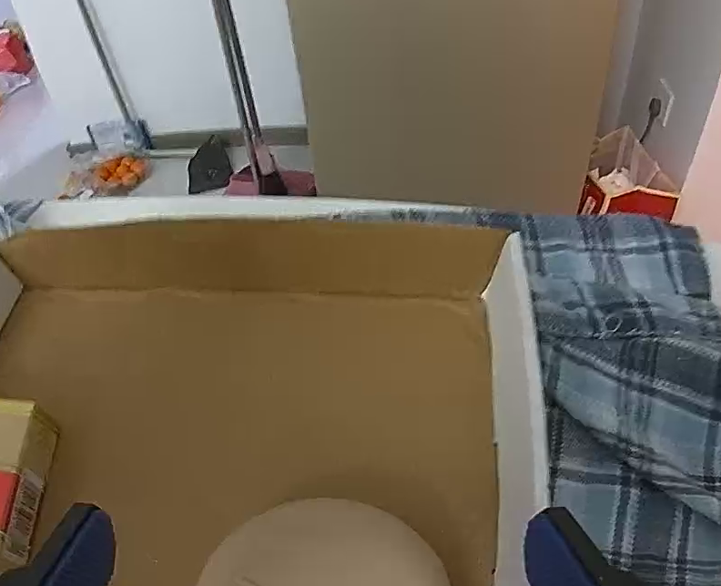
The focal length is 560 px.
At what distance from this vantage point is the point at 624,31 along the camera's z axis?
1.19 meters

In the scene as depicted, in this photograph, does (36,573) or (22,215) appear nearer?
(36,573)

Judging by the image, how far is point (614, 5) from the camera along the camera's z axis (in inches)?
27.80

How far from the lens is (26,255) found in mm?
229

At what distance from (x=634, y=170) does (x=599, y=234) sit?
98.6 cm

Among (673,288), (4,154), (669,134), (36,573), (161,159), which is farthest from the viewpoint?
(4,154)

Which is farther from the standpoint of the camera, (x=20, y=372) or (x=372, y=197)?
(x=372, y=197)

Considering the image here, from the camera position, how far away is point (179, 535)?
0.565ft

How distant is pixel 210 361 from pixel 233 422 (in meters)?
0.03

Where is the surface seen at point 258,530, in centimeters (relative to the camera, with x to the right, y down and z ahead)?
(-3.1, 7.3, 15.9)

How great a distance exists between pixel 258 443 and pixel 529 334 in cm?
10.2

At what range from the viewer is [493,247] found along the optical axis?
0.21 metres

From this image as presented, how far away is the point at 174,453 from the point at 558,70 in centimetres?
84.7

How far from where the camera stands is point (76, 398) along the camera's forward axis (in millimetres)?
208

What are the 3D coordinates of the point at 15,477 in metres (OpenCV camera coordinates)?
(-0.123, 0.063, 0.164)

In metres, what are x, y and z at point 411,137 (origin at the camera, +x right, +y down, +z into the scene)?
(0.093, -0.276, 0.964)

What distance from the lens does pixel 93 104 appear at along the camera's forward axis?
151.8cm

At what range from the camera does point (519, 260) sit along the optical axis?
192mm

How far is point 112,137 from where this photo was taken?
1.60m

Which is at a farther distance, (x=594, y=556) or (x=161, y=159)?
(x=161, y=159)

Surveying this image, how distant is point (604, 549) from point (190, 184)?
1.50 metres

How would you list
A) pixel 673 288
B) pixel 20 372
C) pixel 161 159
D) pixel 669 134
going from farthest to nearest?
pixel 161 159 → pixel 669 134 → pixel 673 288 → pixel 20 372

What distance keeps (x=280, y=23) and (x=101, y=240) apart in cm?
126.5
